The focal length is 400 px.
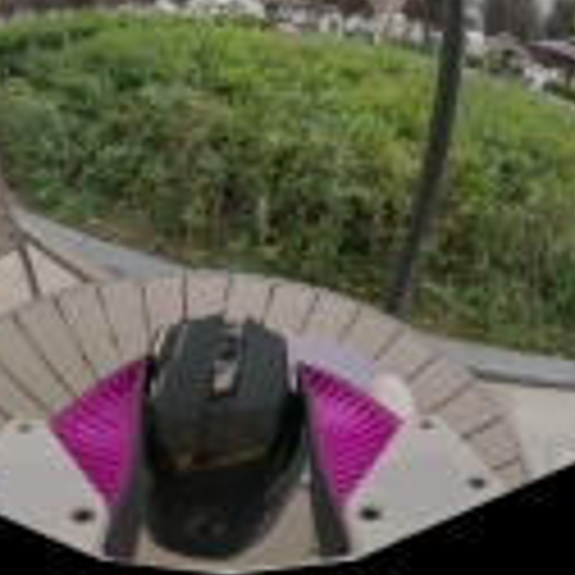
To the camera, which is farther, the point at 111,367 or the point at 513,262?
the point at 513,262

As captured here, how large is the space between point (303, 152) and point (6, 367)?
1.477 m

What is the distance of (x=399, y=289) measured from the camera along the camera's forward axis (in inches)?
42.19

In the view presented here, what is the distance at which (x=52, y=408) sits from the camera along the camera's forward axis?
1.321 feet

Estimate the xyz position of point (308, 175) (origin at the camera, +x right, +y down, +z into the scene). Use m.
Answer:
(0.095, -0.473, 1.667)

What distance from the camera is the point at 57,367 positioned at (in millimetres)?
451

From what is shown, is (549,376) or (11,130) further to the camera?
(11,130)

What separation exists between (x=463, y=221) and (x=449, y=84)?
3.345ft

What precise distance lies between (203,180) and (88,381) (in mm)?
1520

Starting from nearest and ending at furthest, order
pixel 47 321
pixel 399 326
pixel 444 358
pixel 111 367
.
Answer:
1. pixel 111 367
2. pixel 47 321
3. pixel 444 358
4. pixel 399 326

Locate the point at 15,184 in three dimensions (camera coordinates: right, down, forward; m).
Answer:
(-1.757, -0.609, 2.100)

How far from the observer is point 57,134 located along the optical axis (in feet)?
6.348

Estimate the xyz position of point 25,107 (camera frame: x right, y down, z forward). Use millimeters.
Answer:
(-1591, -1052, 1866)

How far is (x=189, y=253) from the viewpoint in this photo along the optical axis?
195.9 centimetres

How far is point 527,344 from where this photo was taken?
1675 mm

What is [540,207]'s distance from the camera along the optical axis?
1.648m

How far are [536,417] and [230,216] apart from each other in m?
1.729

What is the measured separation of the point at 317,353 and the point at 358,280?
129.8 cm

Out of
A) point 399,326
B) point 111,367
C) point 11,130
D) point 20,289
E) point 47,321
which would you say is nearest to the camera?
point 111,367

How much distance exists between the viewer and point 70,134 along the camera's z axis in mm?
2017

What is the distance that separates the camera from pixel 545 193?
1643 millimetres

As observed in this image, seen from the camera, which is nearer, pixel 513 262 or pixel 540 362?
pixel 540 362

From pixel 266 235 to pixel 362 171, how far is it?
54.4 cm
